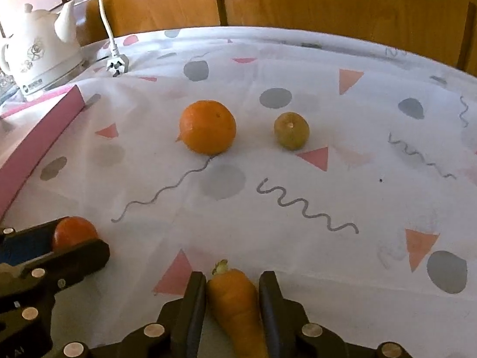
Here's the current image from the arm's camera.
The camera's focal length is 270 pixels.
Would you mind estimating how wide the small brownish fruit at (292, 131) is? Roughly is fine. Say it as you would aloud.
One inch
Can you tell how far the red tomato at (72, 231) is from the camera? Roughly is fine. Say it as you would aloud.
Five inches
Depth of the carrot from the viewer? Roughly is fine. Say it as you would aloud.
Four inches
